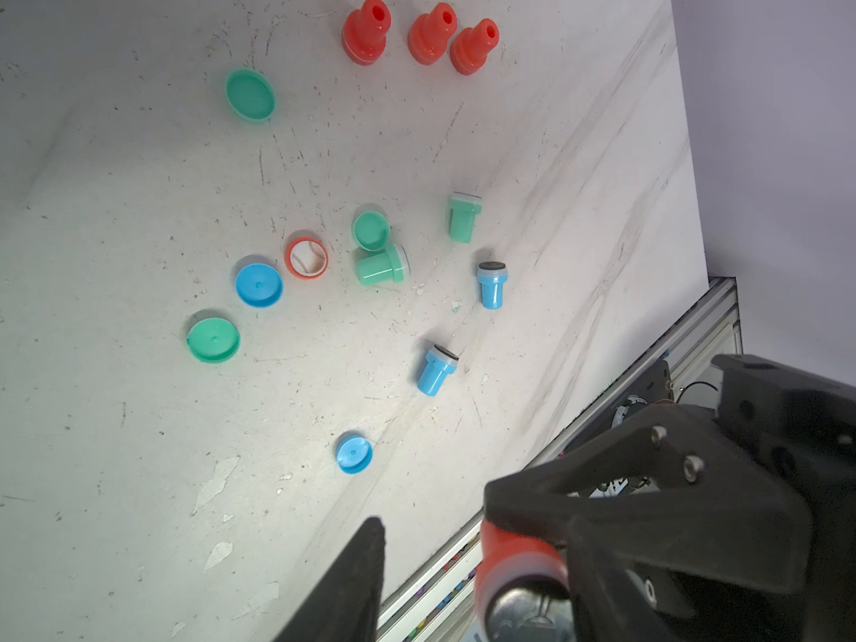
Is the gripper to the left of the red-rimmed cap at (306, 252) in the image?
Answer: no
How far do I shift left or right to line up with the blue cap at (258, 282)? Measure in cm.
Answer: About 14.2 cm to the left, I think.
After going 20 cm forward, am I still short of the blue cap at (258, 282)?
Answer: no
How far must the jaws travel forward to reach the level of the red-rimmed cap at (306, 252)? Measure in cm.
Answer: That'd be 18.0 cm.
